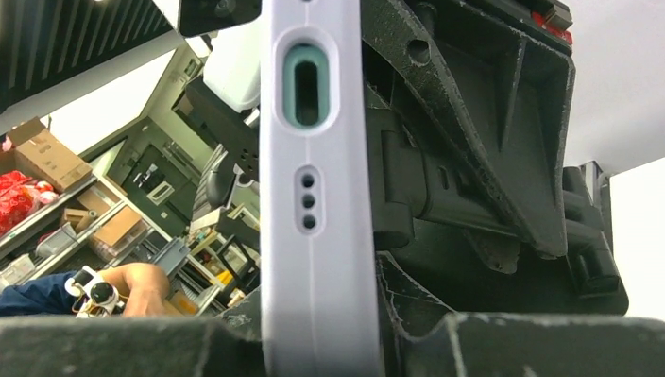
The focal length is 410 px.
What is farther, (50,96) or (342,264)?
(50,96)

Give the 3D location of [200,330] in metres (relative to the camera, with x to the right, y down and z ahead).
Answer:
(-0.011, 0.012, 0.034)

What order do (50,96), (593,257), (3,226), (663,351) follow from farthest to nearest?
1. (50,96)
2. (3,226)
3. (593,257)
4. (663,351)

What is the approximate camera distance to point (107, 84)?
3.861 meters

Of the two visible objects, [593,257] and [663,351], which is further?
[593,257]

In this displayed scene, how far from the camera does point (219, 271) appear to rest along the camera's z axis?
365.6 centimetres

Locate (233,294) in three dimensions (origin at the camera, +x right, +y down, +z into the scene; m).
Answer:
(-0.718, 0.774, 2.988)

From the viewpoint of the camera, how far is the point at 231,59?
34.8 cm

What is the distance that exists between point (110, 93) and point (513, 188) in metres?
4.605

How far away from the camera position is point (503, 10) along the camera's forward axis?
0.144 meters

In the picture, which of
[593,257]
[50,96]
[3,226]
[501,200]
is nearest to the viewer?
[501,200]

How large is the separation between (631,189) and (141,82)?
4693 millimetres

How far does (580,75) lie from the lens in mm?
539

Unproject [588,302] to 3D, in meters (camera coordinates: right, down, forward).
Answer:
(0.098, 0.044, 0.150)

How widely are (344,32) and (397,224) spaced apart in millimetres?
47

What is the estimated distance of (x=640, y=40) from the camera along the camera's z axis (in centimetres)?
48.4

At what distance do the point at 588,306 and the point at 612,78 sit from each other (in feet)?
1.633

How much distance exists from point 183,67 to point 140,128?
2.719ft

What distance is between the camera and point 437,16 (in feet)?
0.464

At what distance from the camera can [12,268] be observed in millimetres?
2687

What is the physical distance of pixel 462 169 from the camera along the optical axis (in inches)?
5.20

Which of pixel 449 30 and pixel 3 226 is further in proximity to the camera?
pixel 3 226

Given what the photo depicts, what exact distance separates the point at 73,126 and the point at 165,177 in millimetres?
1001
